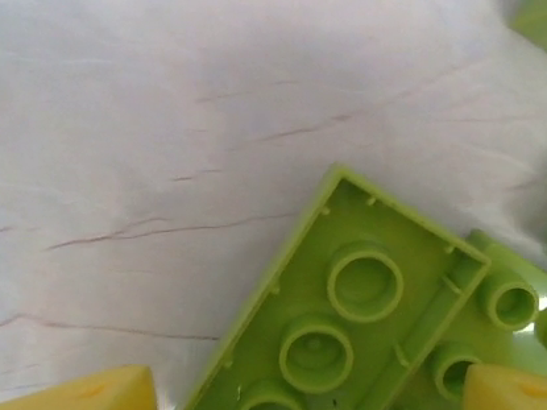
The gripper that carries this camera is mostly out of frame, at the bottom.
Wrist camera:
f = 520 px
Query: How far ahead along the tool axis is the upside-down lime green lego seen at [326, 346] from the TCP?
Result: It's 0.9 centimeters.
